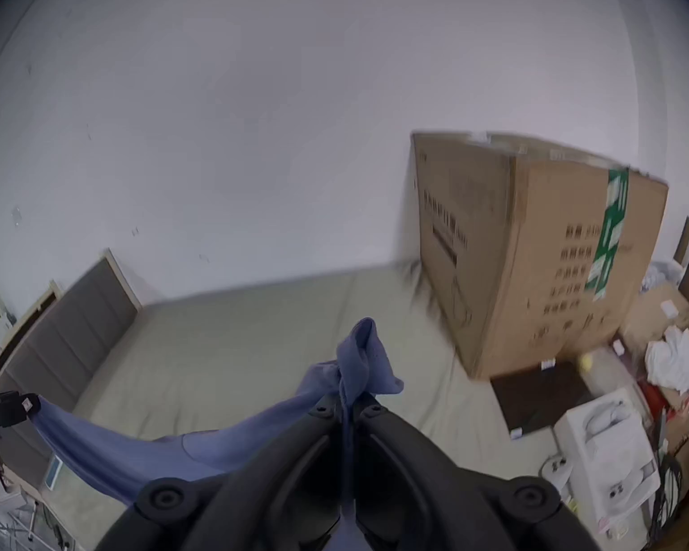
the point at (x=350, y=193) z distance from camera ... 898 mm
the point at (x=217, y=423) z distance from camera ... 521 mm
the point at (x=493, y=211) z distance from camera ... 369 mm
the point at (x=557, y=359) z distance from camera ... 490 mm
the point at (x=489, y=293) z distance from camera ... 423 mm
the point at (x=394, y=168) z distance from camera ... 849 mm
the point at (x=493, y=211)–the point at (x=557, y=359) distance ... 464 mm
